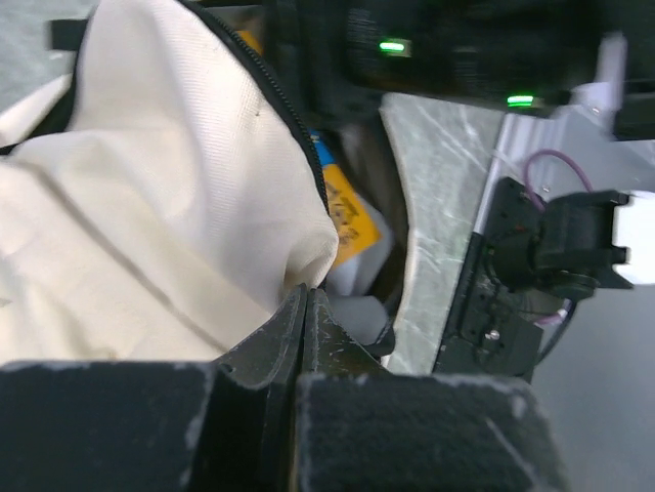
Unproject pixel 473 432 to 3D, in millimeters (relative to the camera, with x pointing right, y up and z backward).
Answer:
(11, -14, -31)

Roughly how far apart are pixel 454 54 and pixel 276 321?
0.129 m

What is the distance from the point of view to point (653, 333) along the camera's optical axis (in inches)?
20.80

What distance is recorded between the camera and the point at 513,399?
33 millimetres

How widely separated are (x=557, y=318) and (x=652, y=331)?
0.172 metres

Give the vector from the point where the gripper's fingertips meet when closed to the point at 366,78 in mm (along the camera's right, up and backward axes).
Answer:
(26, 103, -50)

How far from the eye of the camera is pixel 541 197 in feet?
1.641

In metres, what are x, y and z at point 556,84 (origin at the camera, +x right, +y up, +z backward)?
(0.084, 0.060, -0.144)

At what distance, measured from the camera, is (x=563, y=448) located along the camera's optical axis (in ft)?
1.478

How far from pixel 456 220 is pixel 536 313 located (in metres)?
0.144

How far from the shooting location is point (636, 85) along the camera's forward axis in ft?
0.431

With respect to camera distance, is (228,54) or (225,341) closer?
(228,54)

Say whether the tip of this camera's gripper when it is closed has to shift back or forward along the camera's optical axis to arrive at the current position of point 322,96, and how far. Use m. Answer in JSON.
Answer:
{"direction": "forward", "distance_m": 0.058}

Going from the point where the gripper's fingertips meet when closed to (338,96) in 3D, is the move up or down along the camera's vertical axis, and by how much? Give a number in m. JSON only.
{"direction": "up", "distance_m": 0.097}

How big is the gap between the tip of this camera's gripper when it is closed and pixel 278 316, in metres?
0.040

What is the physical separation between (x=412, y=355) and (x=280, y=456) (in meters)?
0.365

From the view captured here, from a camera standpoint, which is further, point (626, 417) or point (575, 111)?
point (575, 111)

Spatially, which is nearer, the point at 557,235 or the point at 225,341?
the point at 225,341

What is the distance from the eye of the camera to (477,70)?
0.158 meters

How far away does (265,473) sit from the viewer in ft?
0.206

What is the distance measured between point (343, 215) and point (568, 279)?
0.673 ft

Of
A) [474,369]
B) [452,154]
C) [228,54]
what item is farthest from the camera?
[452,154]

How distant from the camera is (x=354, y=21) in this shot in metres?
0.183

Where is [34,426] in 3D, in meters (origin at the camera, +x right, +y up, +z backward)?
(-0.023, -0.014, -0.031)

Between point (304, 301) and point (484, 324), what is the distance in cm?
36.3

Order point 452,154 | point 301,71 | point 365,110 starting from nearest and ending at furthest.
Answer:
1. point 301,71
2. point 365,110
3. point 452,154

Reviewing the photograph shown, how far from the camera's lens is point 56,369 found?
34mm
